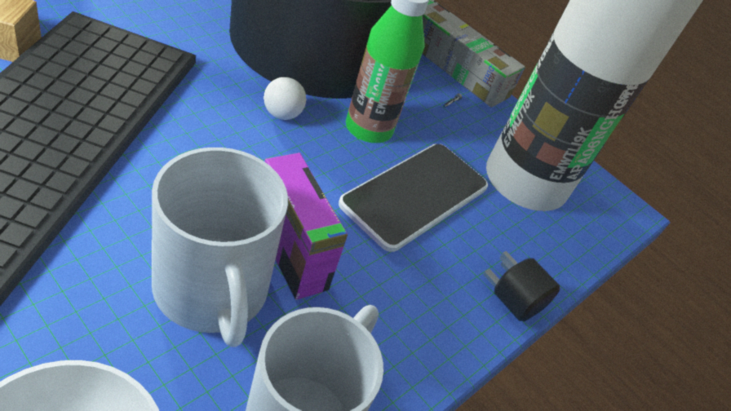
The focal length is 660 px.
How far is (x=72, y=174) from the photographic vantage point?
51.4 centimetres

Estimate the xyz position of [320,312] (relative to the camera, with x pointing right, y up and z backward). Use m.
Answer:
(-0.027, -0.065, -0.399)

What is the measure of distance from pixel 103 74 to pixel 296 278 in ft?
0.90

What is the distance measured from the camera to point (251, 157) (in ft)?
1.49

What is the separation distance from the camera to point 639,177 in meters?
2.19

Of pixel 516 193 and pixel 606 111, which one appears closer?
pixel 606 111

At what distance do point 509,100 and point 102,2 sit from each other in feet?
1.49

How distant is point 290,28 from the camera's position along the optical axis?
0.62m

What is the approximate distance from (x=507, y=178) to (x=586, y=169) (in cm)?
7.2

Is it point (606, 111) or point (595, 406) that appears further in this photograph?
point (595, 406)

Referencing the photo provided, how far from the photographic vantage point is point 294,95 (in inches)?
24.10

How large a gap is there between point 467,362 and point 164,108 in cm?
35.3

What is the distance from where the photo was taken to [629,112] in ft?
8.02

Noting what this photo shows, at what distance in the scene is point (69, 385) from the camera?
40.1cm

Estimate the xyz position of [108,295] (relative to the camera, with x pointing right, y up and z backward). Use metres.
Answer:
(-0.183, -0.064, -0.470)

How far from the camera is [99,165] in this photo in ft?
1.74

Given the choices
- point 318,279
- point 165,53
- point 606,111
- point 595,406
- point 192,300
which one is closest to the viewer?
point 192,300
